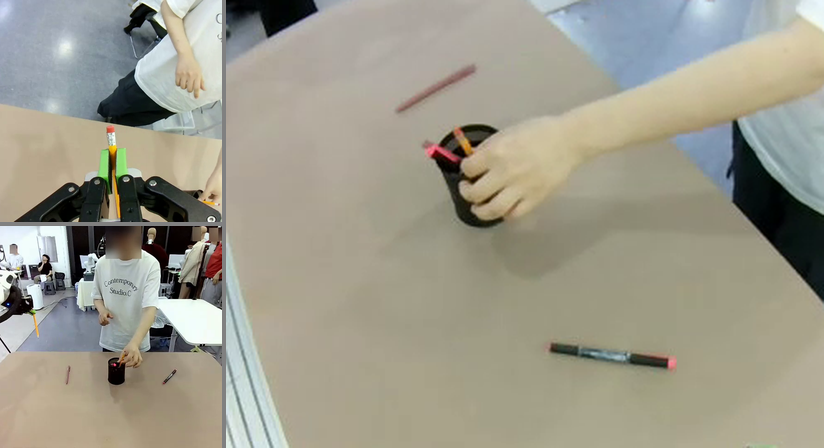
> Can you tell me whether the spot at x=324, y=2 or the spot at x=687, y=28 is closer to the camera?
The spot at x=687, y=28.
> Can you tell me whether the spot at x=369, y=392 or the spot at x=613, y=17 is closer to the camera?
The spot at x=369, y=392.
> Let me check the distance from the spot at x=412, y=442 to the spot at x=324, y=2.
2.840 meters.
